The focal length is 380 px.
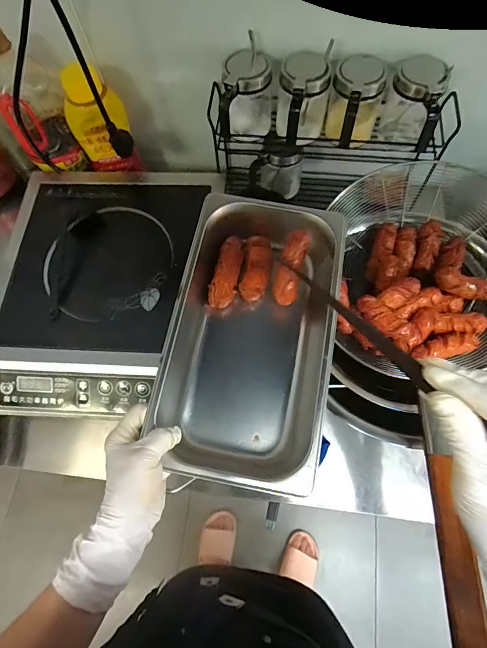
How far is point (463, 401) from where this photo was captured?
0.725 feet

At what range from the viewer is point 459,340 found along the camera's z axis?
0.516m

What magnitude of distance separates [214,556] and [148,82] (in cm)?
124.8

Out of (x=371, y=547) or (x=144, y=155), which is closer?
(x=144, y=155)

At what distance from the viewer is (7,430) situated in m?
0.631

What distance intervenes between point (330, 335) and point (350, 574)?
3.585ft

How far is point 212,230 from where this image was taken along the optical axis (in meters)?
0.466

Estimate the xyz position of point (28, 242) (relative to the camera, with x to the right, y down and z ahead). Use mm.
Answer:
(-351, -133, 625)

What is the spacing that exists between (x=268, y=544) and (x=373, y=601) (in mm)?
340

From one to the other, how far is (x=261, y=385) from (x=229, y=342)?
6.7 centimetres

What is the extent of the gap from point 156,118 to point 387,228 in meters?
0.475

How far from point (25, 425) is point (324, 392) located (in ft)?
1.724

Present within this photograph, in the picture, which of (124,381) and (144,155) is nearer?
(124,381)

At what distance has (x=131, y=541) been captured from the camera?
0.343 m

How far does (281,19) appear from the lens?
1.793 ft

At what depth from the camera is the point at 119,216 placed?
2.212ft

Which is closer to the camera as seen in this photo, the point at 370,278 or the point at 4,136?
the point at 370,278

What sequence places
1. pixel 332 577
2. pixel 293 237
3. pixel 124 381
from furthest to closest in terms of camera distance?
pixel 332 577 → pixel 124 381 → pixel 293 237

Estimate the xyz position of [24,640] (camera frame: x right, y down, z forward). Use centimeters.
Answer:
(-17.1, 24.8, 29.9)

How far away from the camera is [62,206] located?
2.042ft

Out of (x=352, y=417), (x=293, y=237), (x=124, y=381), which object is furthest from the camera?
(x=124, y=381)

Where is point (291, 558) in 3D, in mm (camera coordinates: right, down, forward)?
(146, 716, 1163)

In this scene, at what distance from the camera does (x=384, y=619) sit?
1103 mm
